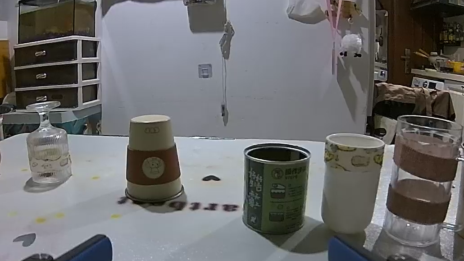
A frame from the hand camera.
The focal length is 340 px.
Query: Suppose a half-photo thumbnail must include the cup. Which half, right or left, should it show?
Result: right
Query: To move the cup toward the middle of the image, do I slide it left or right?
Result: left
